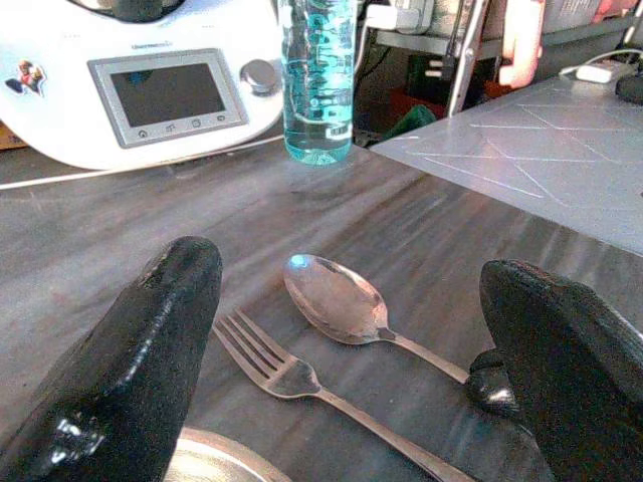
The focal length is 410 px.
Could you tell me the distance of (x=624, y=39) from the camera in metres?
0.998

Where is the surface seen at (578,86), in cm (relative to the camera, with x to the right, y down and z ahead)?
(45.5, -27.3, 72.1)

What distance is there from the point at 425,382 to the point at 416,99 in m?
0.773

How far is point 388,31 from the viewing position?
0.616 metres

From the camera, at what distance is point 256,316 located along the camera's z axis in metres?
0.238

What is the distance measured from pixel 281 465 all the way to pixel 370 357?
71 mm

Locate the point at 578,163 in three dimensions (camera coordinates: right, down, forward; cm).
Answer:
(27.5, -8.3, 43.6)

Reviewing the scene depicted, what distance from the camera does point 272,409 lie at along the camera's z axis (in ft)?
0.615

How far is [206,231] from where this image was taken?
313 mm

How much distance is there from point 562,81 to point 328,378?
0.788m

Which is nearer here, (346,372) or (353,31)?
(346,372)

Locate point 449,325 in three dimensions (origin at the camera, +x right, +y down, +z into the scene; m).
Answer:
(0.073, 0.050, 0.234)

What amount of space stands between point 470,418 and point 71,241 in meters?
0.288

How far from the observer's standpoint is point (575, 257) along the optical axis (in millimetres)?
292

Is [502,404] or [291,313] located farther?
[291,313]

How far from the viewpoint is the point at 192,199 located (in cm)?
35.3

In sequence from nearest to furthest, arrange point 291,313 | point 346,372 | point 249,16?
1. point 346,372
2. point 291,313
3. point 249,16

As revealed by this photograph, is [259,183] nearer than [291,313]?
No

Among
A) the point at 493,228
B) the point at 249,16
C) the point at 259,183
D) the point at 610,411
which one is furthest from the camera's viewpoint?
the point at 249,16

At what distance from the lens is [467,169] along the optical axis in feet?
1.390

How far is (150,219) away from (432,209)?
0.233 m

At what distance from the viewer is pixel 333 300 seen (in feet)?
0.802

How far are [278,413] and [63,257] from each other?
0.651 feet
